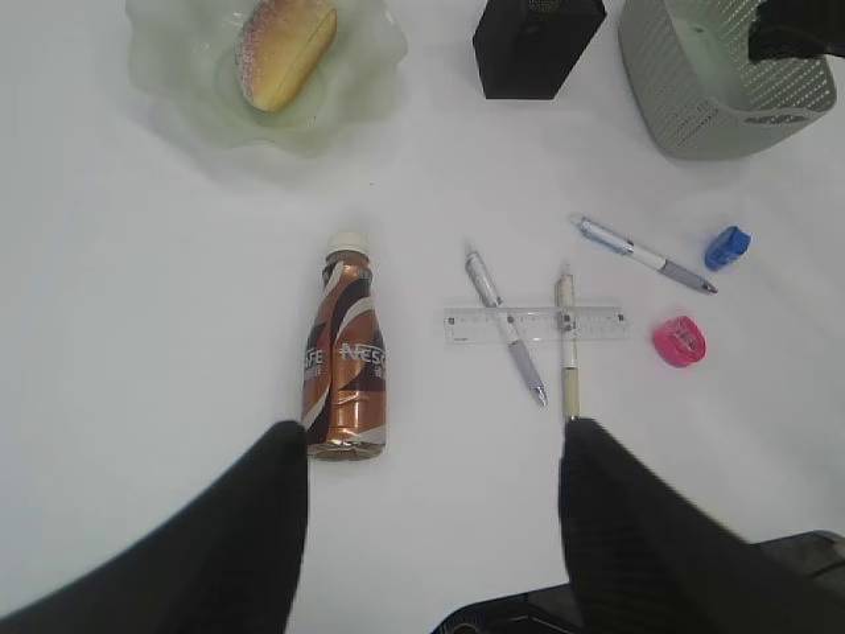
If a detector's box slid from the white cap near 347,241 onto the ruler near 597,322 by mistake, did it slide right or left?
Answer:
Right.
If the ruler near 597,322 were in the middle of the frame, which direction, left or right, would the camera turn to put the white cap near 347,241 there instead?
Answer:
Left.
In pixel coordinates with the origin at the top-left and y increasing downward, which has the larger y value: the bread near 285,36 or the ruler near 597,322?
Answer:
The ruler.
